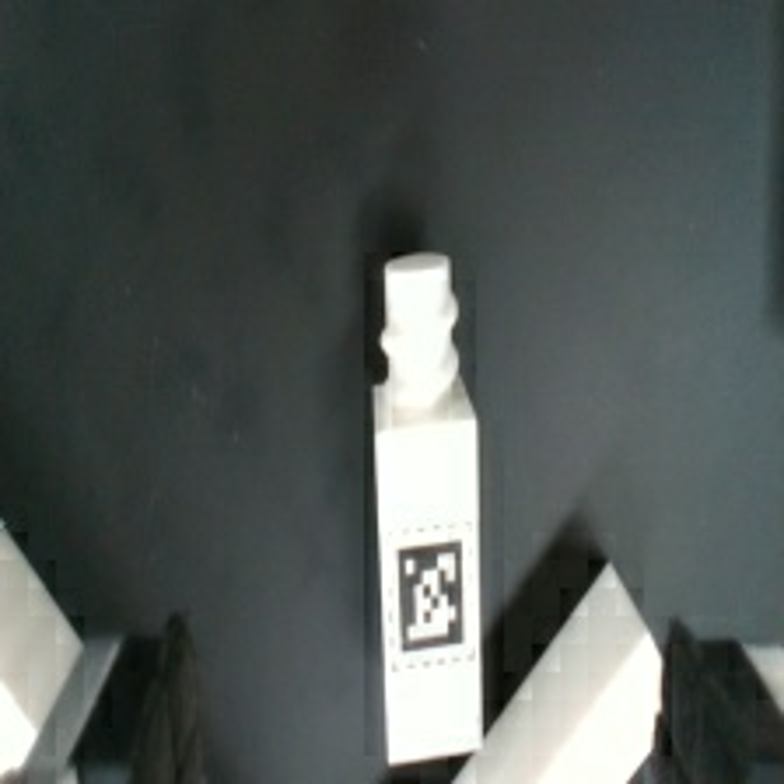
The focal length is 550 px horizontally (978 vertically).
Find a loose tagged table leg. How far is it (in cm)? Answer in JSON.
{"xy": [428, 526], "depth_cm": 16.5}
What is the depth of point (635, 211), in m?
0.187
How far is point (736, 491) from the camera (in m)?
0.205
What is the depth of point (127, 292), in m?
0.181
